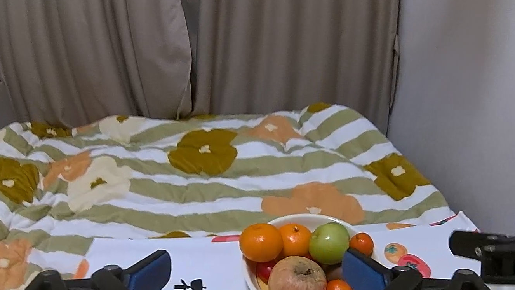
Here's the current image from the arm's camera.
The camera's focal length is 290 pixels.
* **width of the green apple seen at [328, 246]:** 5.3 cm
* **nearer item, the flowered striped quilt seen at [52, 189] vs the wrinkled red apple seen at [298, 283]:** The wrinkled red apple
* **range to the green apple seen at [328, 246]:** 36.2 cm
